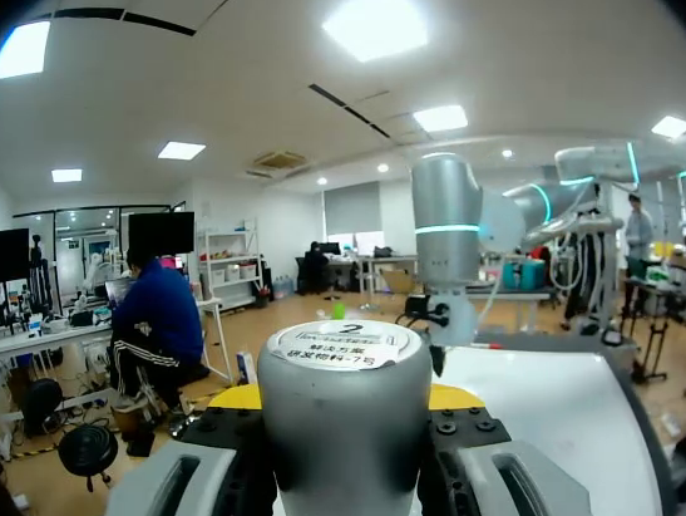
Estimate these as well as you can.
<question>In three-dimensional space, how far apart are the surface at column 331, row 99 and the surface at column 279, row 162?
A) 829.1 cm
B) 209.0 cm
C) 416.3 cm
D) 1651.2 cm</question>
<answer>B</answer>
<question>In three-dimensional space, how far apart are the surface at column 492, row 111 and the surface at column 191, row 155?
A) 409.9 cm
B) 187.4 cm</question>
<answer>A</answer>
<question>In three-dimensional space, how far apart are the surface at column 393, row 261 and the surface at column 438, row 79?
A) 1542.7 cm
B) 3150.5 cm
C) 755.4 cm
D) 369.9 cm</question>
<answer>D</answer>
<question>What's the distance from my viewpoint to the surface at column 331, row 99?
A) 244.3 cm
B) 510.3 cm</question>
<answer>A</answer>
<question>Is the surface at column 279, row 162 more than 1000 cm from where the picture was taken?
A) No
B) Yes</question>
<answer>A</answer>
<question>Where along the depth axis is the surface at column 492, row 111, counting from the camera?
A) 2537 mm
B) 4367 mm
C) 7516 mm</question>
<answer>A</answer>
